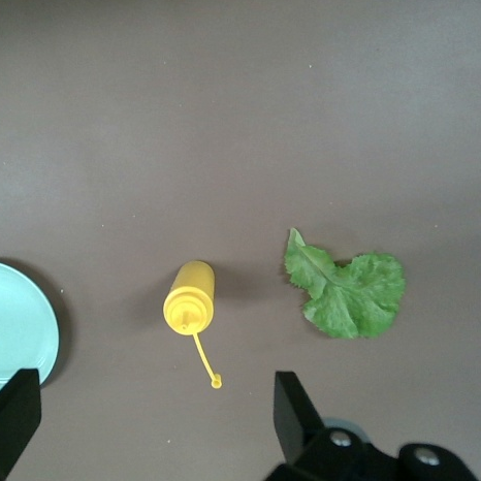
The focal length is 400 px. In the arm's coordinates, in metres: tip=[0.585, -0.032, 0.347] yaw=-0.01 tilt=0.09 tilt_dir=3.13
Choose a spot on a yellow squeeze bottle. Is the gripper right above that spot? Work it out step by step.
Yellow squeeze bottle: at (190, 299)
Going straight down, the gripper lands at: (202, 250)
Gap right in the image: about -0.004 m
Gap up in the image: about -0.024 m
Image right, in the arm's axes = (cos(yaw), sin(yaw)) = (cos(-0.01), sin(-0.01)) = (1.000, -0.010)
Image up, in the arm's axes = (-sin(yaw), cos(yaw)) = (0.010, 1.000)
Move = gap right * image right + gap up * image up = -0.004 * (1.000, -0.010) + (-0.024) * (0.010, 1.000) = (-0.004, -0.024) m
Goal = tip + move = (0.585, -0.032) + (-0.004, -0.024) = (0.581, -0.056) m
Distance to move = sqrt((-0.004)^2 + (-0.024)^2) = 0.024 m
Lined up (within 0.02 m)? 0.024 >= 0.02, so no
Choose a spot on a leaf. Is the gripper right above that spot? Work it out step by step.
Leaf: at (355, 297)
Going straight down, the gripper lands at: (202, 250)
Gap right in the image: about 0.191 m
Gap up in the image: about -0.060 m
Image right, in the arm's axes = (cos(yaw), sin(yaw)) = (cos(-0.01), sin(-0.01)) = (1.000, -0.010)
Image up, in the arm's axes = (-sin(yaw), cos(yaw)) = (0.010, 1.000)
Move = gap right * image right + gap up * image up = 0.191 * (1.000, -0.010) + (-0.060) * (0.010, 1.000) = (0.190, -0.062) m
Goal = tip + move = (0.585, -0.032) + (0.190, -0.062) = (0.775, -0.094) m
Distance to move = sqrt(0.190^2 + (-0.062)^2) = 0.200 m
Lined up (within 0.02 m)? 0.200 >= 0.02, so no
